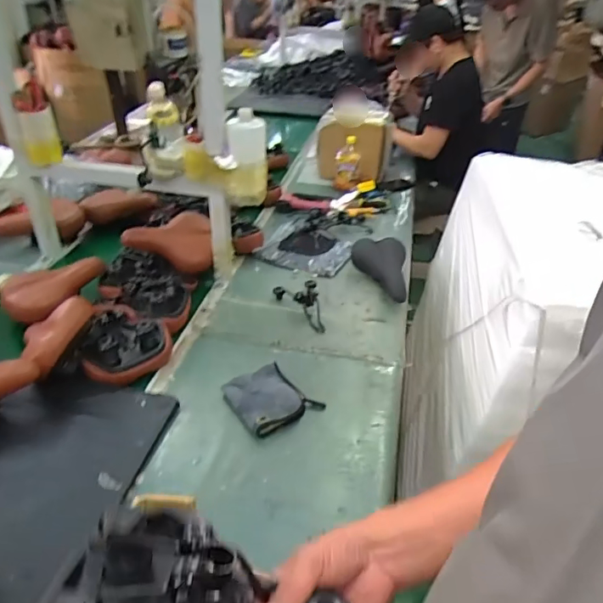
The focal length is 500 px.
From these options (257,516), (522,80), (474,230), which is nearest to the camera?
(257,516)

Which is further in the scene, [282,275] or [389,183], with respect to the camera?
[389,183]

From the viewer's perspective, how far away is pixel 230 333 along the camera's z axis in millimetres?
1230

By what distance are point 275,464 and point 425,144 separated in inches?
65.01

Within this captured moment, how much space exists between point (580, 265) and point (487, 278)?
0.887 ft

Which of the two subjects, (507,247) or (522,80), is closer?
(507,247)

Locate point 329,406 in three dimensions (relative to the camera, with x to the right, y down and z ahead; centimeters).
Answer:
(5.7, 21.7, 103.3)

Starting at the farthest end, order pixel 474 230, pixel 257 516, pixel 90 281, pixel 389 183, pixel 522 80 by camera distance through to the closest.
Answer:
pixel 522 80
pixel 389 183
pixel 474 230
pixel 90 281
pixel 257 516

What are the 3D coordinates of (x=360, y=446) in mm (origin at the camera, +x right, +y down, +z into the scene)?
(113, 278, 957)

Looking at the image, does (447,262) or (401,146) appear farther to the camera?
(401,146)

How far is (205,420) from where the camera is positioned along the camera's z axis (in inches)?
39.39

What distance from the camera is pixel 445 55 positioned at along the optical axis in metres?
2.20

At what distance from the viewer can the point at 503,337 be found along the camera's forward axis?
1.02 meters

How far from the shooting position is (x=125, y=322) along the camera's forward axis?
1158 millimetres

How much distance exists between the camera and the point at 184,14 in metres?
2.45

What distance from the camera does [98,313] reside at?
3.619 ft

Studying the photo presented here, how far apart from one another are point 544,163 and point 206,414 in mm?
1160

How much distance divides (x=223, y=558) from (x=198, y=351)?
2.664 feet

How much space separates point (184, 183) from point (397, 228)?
30.60 inches

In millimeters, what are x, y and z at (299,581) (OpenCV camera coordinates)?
(-2, 228, 407)

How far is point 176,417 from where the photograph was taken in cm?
100.4

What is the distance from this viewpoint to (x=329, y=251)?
152.3 centimetres

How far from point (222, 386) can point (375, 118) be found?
1.34m
